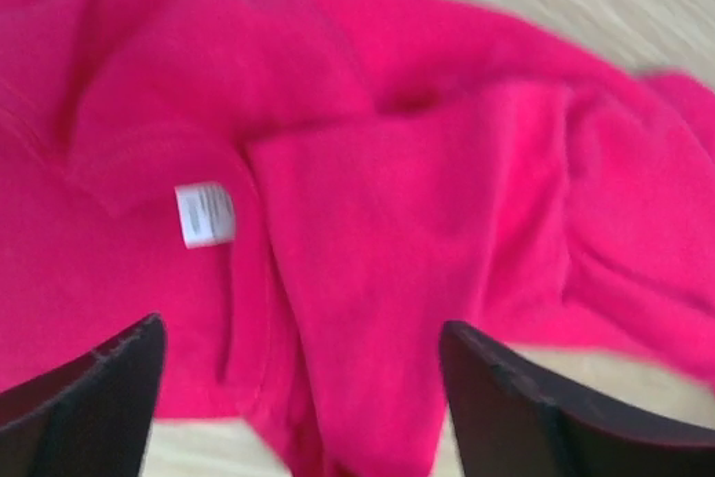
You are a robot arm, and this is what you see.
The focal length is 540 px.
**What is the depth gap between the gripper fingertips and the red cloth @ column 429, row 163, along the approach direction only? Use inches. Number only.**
4.2

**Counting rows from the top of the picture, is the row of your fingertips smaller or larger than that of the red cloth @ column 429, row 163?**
larger

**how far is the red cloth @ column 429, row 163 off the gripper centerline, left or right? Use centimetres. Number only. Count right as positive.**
+5.4

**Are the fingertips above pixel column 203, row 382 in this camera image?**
yes

